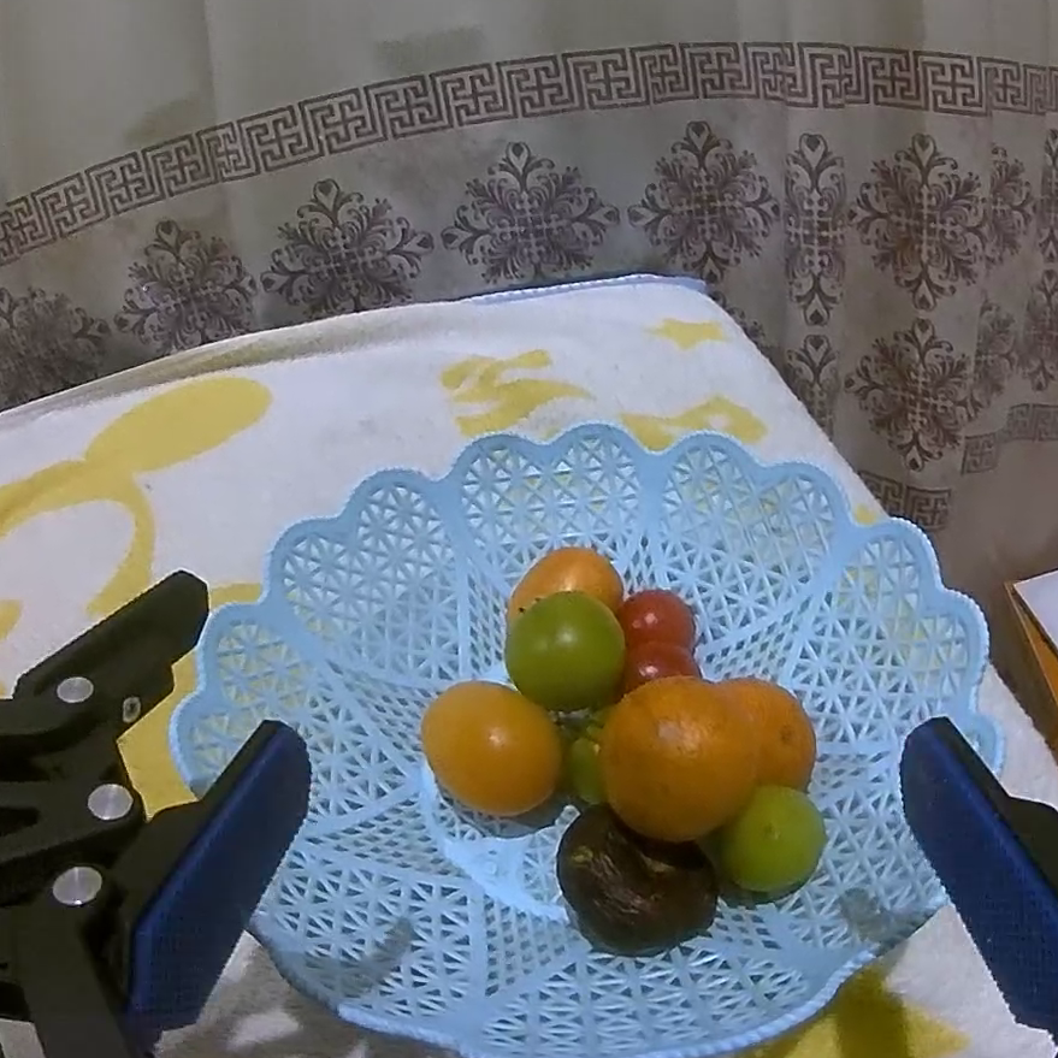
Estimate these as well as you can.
the orange tomato seen at (489, 745) width (real): 4.1 cm.
breadth of the green tomato seen at (562, 648): 3.3 cm.
depth at the light blue lattice basket: 16.5 cm.
